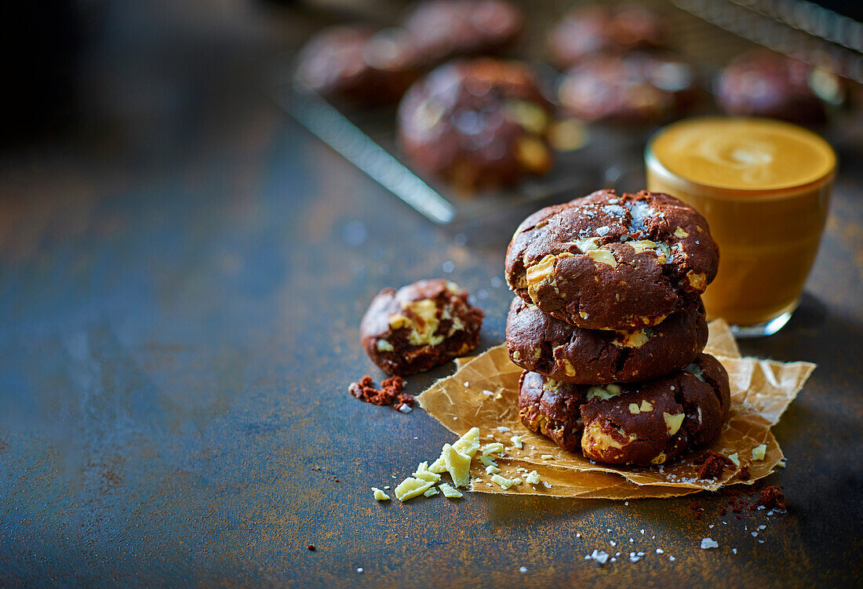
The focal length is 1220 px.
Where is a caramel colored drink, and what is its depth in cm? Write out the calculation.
Position in the image: (749, 207)
Endpoints: (722, 118), (785, 321)
Span in pixels = √((785 − 722)² + (321 − 118)²) = 213 px
Physical span ≈ 8.2 cm
Distance from the camera = focal length × physical span / span in pixels = 1220 × 8.2 / 213 = 47.0 cm
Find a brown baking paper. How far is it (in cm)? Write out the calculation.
Position in the image: (593, 479)
Endpoints: (427, 410), (776, 421)
Span in pixels = √((776 − 427)² + (421 − 410)²) = 349 px
Physical span ≈ 12.3 cm
Distance from the camera = focal length × physical span / span in pixels = 1220 × 12.3 / 349 = 43.0 cm
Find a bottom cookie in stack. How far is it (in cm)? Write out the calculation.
Position in the image: (629, 414)
Endpoints: (520, 417), (727, 409)
Span in pixels = √((727 − 520)² + (417 − 409)²) = 207 px
Physical span ≈ 6.9 cm
Distance from the camera = focal length × physical span / span in pixels = 1220 × 6.9 / 207 = 40.7 cm
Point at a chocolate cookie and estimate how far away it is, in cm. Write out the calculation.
Position in the image: (613, 259)
Endpoints: (506, 266), (718, 252)
Span in pixels = √((718 − 506)² + (266 − 252)²) = 212 px
Physical span ≈ 6.8 cm
Distance from the camera = focal length × physical span / span in pixels = 1220 × 6.8 / 212 = 39.1 cm
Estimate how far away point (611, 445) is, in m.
0.401
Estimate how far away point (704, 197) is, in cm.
46.1
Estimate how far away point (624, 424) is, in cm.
39.9
